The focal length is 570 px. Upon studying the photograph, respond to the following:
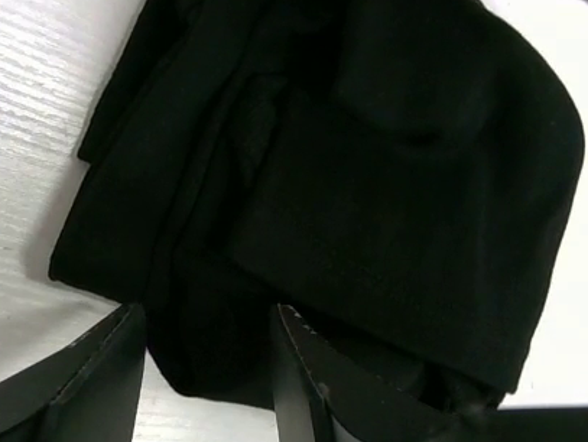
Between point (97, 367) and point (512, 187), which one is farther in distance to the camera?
point (512, 187)

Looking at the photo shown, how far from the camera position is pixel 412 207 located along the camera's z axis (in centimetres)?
20.8

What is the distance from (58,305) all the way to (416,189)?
0.422 feet

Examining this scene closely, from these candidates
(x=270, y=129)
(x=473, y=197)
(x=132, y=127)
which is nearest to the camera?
(x=132, y=127)

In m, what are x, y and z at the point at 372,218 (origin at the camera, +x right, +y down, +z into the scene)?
(0.026, 0.000, 0.196)

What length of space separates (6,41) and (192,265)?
7.5 centimetres

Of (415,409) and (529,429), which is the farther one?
(415,409)

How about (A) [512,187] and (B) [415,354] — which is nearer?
(B) [415,354]

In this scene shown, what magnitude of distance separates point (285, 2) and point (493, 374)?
0.17 m

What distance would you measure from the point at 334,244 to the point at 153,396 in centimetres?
7.5

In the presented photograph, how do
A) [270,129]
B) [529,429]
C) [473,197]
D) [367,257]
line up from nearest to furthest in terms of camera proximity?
[529,429] → [270,129] → [367,257] → [473,197]

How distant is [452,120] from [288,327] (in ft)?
0.39

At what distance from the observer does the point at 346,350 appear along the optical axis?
0.19 meters

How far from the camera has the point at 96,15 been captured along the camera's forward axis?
0.14 meters

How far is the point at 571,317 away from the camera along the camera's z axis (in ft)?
1.24

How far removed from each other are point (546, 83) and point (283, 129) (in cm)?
11.7

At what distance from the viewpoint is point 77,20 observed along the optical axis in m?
0.14

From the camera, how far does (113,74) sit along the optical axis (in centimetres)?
14.8

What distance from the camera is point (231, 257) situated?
0.16 metres

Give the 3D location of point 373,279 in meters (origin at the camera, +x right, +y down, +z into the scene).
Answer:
(0.027, 0.020, 0.197)

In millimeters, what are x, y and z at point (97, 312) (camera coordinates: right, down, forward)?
(-55, 26, 153)

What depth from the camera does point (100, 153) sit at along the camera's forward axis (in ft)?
0.48

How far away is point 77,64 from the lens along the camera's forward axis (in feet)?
0.47
